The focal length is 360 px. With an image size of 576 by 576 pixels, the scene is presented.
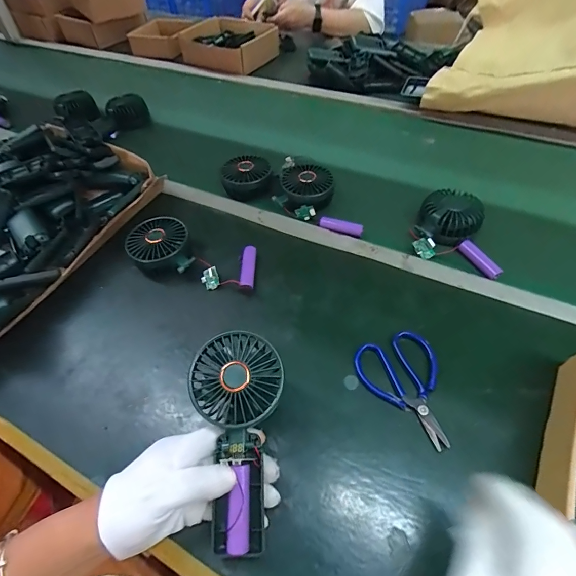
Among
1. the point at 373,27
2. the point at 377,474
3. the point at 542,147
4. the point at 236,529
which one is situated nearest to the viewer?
the point at 236,529

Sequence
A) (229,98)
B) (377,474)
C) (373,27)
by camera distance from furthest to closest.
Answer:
(373,27) > (229,98) > (377,474)

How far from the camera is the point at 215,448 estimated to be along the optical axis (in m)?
0.330

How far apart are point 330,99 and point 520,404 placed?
735 mm

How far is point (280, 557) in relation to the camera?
0.316 metres

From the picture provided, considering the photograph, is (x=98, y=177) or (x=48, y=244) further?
(x=98, y=177)

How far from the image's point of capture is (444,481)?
0.340 meters

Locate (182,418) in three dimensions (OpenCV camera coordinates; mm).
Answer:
(-117, 144, 398)

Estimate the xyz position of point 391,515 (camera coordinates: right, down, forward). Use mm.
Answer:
(94, 208, 332)

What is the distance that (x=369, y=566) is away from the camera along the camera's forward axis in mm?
313

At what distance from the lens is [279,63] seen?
39.56 inches

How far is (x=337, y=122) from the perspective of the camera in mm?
811

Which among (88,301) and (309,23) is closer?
(88,301)

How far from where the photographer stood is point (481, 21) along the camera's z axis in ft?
2.912

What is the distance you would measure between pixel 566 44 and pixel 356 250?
0.652m

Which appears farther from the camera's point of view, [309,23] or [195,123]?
[309,23]

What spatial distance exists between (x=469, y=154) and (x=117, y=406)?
2.218 feet

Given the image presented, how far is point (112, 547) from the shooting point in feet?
0.918

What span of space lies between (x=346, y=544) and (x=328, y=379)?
15.2cm

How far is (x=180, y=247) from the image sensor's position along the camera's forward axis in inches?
19.64

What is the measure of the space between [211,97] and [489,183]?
0.733 meters

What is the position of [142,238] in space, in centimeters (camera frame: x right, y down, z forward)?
(-20.6, -6.9, 50.5)

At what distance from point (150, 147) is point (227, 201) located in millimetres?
355
